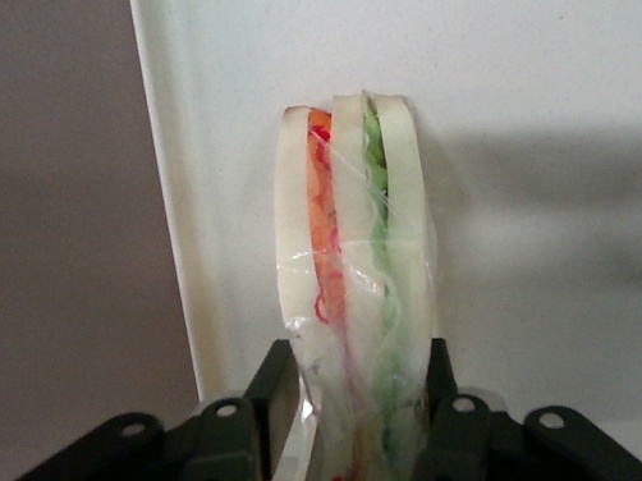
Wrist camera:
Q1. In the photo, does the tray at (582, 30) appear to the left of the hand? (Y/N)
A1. N

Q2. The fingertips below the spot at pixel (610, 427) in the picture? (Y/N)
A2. N

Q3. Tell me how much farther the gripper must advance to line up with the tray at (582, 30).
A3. Around 0.025 meters

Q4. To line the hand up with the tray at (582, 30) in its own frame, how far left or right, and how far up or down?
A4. Right by 0.079 meters, up by 0.102 meters

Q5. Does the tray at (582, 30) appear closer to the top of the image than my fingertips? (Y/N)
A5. Y

